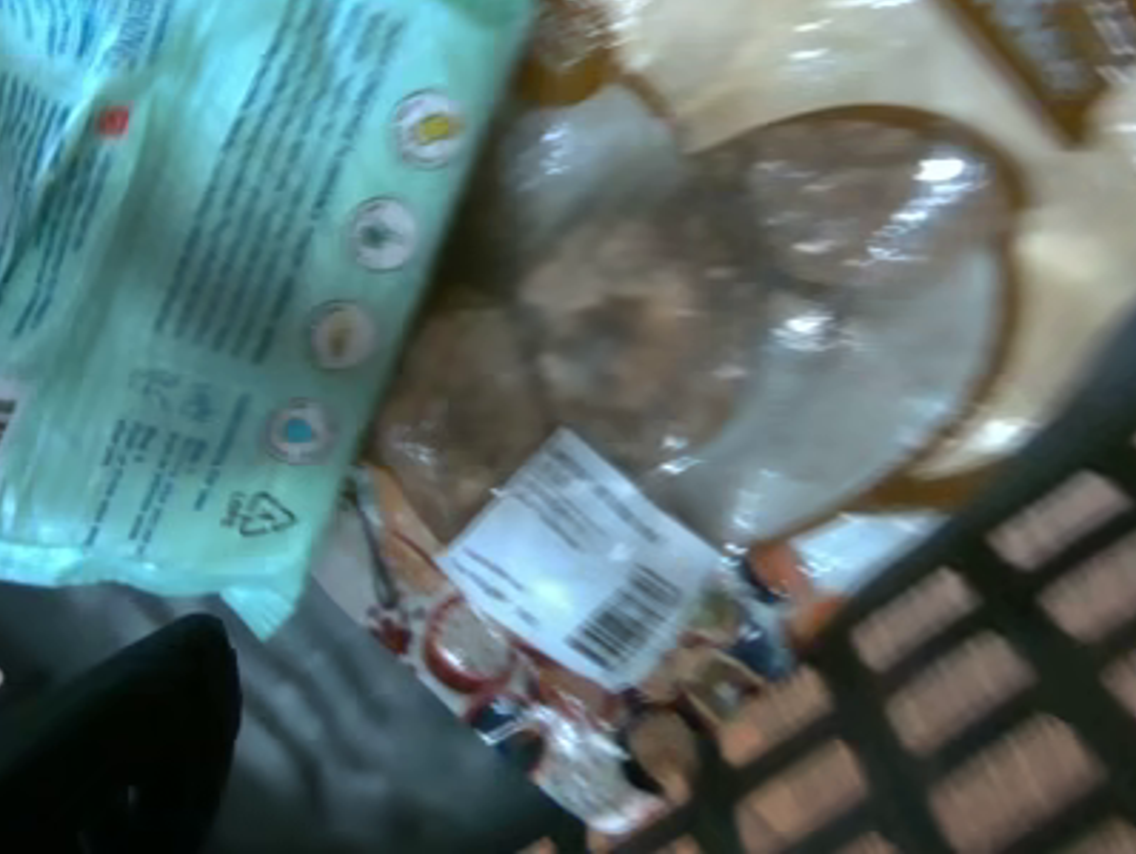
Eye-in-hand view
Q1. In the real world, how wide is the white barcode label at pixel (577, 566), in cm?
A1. 4.6

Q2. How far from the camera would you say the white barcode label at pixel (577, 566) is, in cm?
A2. 18.2

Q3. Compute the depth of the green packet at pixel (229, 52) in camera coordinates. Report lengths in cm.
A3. 13.8

